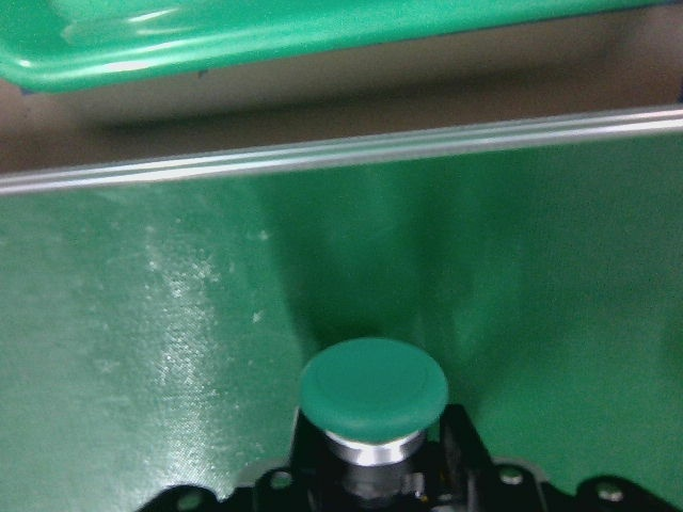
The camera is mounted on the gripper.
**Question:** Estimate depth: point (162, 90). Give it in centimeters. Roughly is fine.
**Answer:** Point (162, 90) sits about 19 cm away.

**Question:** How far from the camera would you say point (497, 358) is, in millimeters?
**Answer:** About 154 mm from the camera.

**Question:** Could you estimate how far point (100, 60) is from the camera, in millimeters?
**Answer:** The depth is 159 mm.

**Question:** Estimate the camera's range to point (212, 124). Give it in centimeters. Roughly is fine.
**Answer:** That's 19 cm.

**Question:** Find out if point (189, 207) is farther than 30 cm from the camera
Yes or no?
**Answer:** no

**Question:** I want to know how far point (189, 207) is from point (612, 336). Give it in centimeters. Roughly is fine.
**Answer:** About 13 cm apart.

